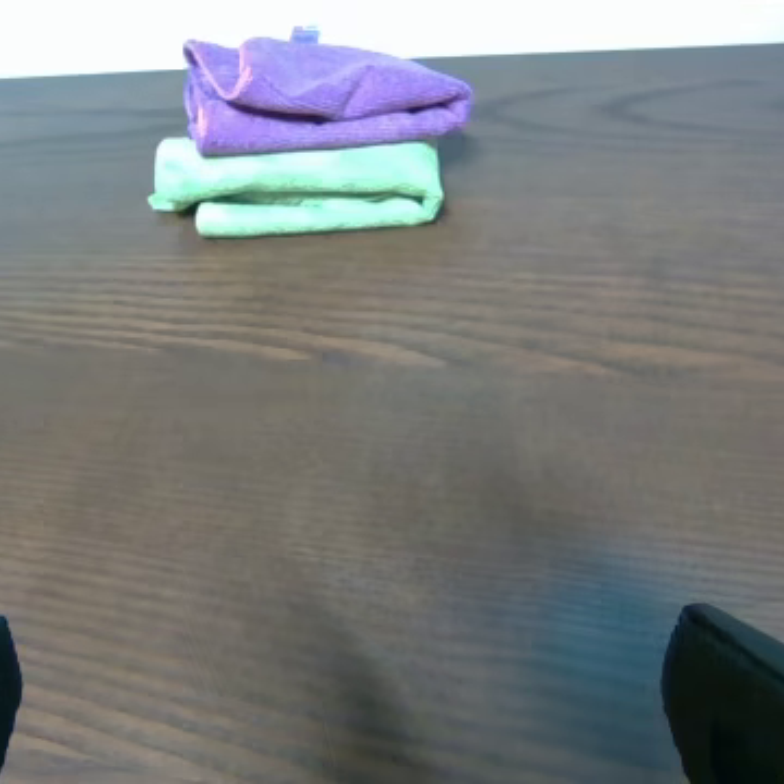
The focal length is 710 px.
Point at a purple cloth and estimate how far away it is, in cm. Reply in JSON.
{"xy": [282, 94], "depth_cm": 36.6}
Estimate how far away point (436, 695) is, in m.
0.22
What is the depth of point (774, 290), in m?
0.33
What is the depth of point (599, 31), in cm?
53.8
